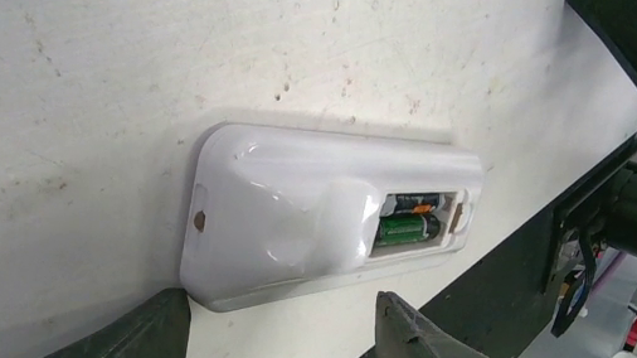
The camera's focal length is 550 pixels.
Operator: Work out how far the gripper fingertips are from the green battery at (409,227).
[A] 1.5 cm
[B] 0.8 cm
[C] 6.3 cm
[D] 3.1 cm
Robot: [C]
